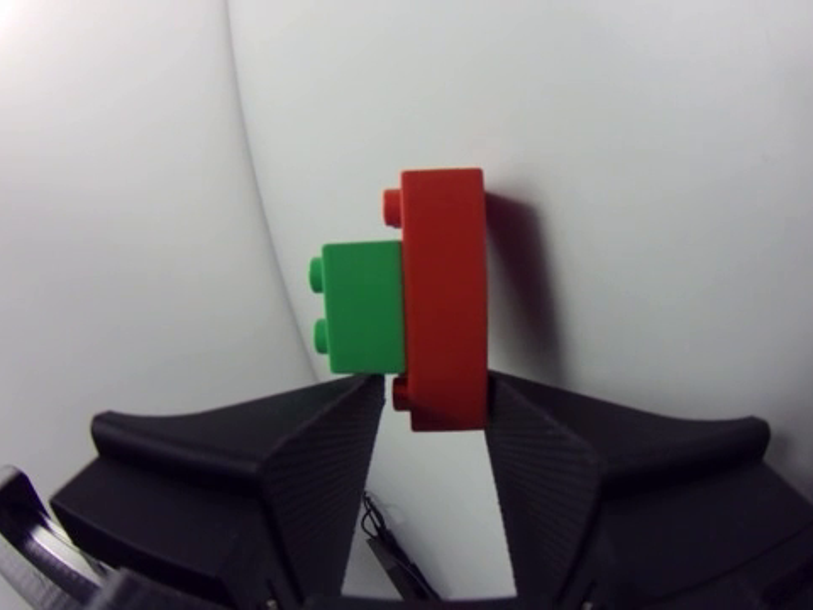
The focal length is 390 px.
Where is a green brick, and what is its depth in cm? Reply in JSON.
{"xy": [356, 268], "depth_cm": 9.8}
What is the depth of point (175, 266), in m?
0.563
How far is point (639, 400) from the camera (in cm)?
7.9
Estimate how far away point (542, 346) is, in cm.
10.5
